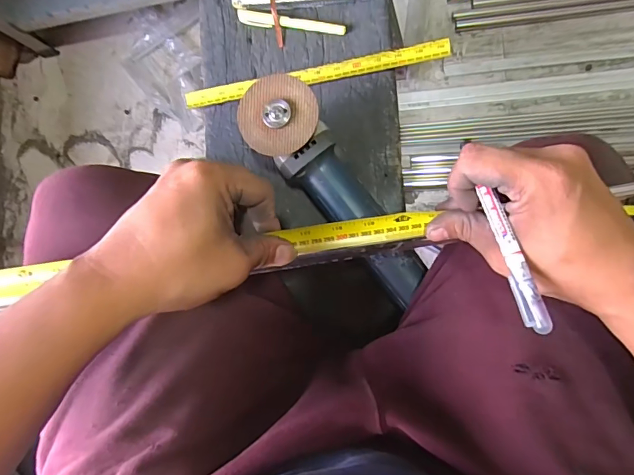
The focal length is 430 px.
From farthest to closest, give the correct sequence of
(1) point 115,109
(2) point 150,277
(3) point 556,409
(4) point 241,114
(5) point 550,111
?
(1) point 115,109
(5) point 550,111
(4) point 241,114
(3) point 556,409
(2) point 150,277

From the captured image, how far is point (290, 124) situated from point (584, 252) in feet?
0.975

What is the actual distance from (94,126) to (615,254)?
1.077 metres

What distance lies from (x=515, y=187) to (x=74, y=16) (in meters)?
0.963

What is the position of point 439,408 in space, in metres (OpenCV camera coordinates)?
(0.096, 0.135, 0.341)

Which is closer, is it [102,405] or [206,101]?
[102,405]

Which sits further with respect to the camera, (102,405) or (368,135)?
(368,135)

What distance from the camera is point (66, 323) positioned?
0.236 metres

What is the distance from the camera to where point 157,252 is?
10.06 inches

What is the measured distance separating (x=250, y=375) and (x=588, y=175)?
0.971ft

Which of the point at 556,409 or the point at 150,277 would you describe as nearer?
the point at 150,277

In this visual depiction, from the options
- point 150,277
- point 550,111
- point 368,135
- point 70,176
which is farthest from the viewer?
point 550,111

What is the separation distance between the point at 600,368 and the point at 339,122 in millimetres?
371

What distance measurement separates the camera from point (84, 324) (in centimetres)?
24.1

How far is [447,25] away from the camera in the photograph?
89.7 cm

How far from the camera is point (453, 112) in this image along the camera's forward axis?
88.3cm

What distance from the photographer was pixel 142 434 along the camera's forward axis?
0.337 m

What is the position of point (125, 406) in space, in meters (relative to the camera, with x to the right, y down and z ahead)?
(-0.149, 0.132, 0.338)

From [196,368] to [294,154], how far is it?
23.8 centimetres

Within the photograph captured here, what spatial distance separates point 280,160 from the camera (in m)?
0.475

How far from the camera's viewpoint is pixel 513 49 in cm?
87.8

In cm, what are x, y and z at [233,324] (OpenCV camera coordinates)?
(-7.4, 7.7, 38.4)

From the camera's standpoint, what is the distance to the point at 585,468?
300 millimetres
